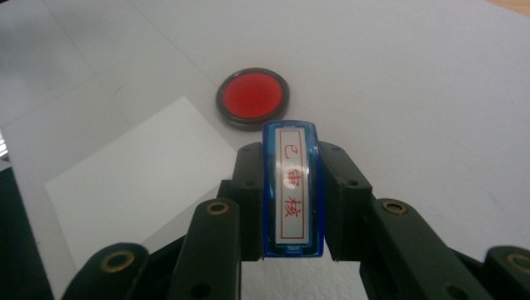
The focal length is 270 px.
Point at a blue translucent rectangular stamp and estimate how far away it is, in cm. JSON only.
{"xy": [293, 184], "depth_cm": 8.3}
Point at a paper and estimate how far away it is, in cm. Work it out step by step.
Pixel: (131, 186)
Edges: (63, 232), (217, 134)
Apparent size = sqrt((217 - 63)**2 + (232 - 134)**2) = 183 px
Actual size ~ 14.7 cm
Distance from the camera = focal length * actual size / apparent size = 270 * 14.7 / 183 = 21.7 cm
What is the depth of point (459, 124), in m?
0.231
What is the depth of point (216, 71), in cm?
29.1
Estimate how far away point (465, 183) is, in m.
0.205
